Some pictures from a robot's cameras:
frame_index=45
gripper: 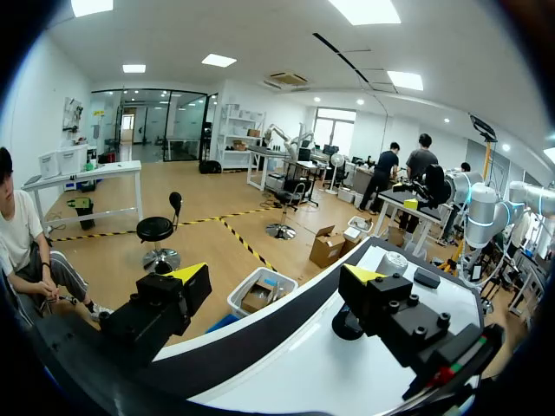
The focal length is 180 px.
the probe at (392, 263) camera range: 0.23 meters
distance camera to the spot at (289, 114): 5.54 meters
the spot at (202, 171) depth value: 4.38 meters
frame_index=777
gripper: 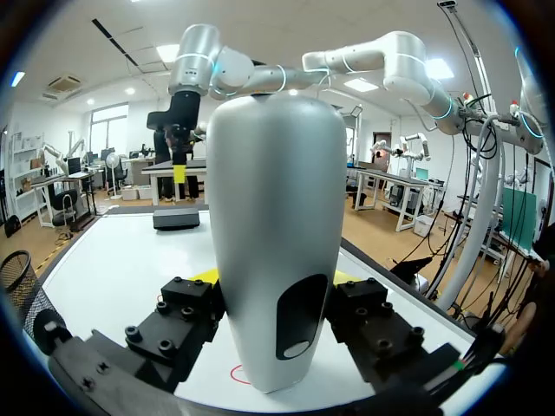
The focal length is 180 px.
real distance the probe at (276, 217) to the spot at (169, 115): 0.35 meters
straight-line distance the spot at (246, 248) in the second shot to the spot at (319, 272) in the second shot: 0.03 meters
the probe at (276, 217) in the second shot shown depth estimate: 0.06 meters
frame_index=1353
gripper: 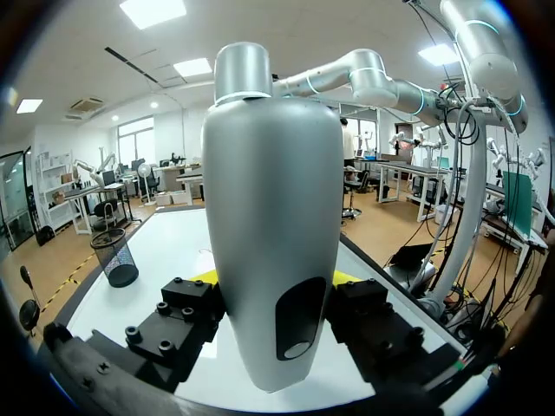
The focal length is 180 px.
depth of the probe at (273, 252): 0.06 meters
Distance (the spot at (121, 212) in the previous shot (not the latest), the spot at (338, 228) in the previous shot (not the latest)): 0.60 meters
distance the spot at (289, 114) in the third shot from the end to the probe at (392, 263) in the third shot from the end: 6.10 meters
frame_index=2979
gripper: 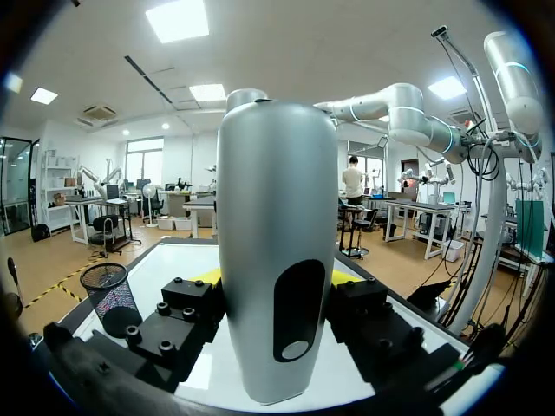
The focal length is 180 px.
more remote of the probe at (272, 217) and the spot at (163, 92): The spot at (163, 92)
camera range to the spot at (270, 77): 2.38 meters
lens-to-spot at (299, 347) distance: 0.08 meters
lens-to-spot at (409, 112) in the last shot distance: 0.37 meters
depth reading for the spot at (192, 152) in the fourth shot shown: 4.85 meters
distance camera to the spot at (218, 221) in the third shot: 0.07 meters
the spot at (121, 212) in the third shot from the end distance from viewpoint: 0.41 meters
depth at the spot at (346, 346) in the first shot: 0.26 meters
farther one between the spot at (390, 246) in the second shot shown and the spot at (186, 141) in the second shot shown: The spot at (390, 246) in the second shot shown
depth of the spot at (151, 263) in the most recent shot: 0.41 meters
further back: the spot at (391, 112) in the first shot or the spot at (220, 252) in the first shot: The spot at (391, 112) in the first shot
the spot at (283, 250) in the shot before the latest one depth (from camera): 0.06 meters
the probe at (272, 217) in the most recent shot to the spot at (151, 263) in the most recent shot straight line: 0.52 meters
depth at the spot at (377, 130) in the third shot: 4.28 meters
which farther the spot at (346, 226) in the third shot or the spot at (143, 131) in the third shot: The spot at (143, 131) in the third shot
